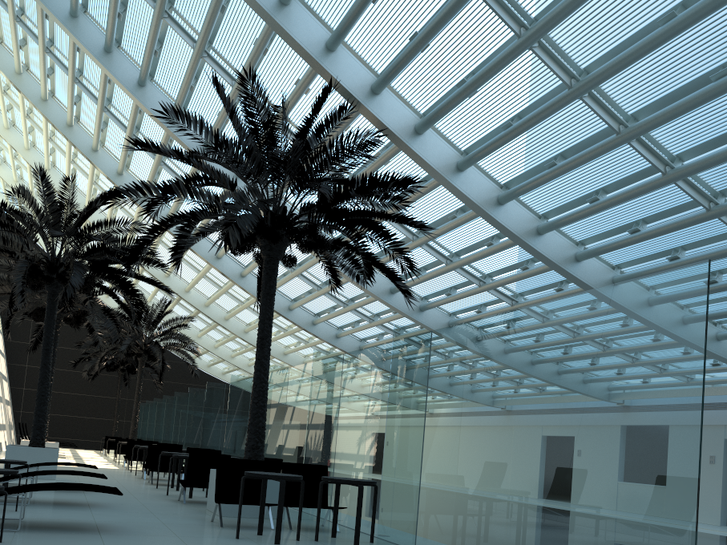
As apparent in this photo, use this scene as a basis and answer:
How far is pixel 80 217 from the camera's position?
598 inches

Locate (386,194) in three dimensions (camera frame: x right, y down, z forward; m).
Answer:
(0.38, -1.24, 11.84)

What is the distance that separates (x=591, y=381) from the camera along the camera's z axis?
576 cm

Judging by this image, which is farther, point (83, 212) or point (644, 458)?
point (83, 212)

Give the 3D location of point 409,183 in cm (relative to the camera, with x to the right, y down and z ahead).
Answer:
(73, -139, 1163)

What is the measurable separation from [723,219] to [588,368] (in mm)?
6205

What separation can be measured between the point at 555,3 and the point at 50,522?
880cm

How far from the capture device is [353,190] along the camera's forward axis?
35.7 feet

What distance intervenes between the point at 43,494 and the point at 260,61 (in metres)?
8.73

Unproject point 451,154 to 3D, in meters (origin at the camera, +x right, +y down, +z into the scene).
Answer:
(1.51, -1.98, 12.57)

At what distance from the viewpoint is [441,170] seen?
12418 mm

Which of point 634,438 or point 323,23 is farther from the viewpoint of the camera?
point 323,23

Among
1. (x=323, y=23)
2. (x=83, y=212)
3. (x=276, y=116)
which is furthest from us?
(x=83, y=212)

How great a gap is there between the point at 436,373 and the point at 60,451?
27840 millimetres

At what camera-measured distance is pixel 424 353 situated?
27.5ft

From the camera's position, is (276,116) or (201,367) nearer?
(276,116)

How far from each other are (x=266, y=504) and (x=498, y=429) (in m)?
3.47

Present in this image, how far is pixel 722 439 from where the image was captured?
17.8 meters

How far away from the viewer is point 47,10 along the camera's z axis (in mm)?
16505

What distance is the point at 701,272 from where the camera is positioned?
5.01 meters

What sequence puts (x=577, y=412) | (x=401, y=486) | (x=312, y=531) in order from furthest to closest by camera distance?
(x=312, y=531) > (x=401, y=486) > (x=577, y=412)

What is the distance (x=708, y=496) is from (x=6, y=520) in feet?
55.6

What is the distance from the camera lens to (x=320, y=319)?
913 inches
